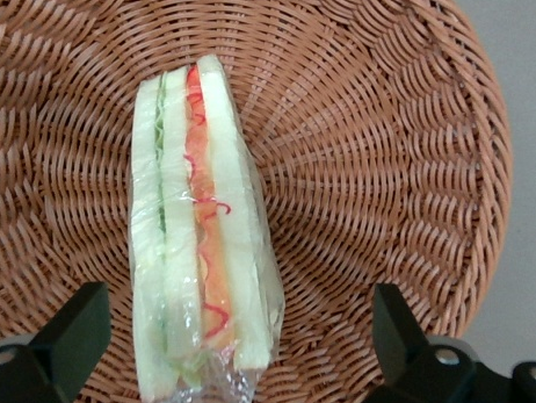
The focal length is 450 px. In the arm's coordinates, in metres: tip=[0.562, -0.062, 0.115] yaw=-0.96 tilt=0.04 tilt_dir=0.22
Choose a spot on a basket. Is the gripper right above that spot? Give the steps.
Basket: at (371, 106)
Spot straight below the gripper: (244, 290)
Error right in the picture ≈ 0.069 m
Error up in the picture ≈ 0.063 m
Picture right, in the arm's axes = (cos(yaw), sin(yaw)) = (cos(-0.96), sin(-0.96)) = (0.574, -0.819)
Picture up, in the arm's axes = (-sin(yaw), cos(yaw)) = (0.819, 0.574)
Move = error right * picture right + error up * picture up = 0.069 * (0.574, -0.819) + 0.063 * (0.819, 0.574) = (0.091, -0.020) m
Target = tip + move = (0.562, -0.062) + (0.091, -0.020) = (0.653, -0.082) m
Length of the move = sqrt(0.091^2 + (-0.020)^2) = 0.093 m
Lined up (within 0.02 m)? 0.093 >= 0.02, so no
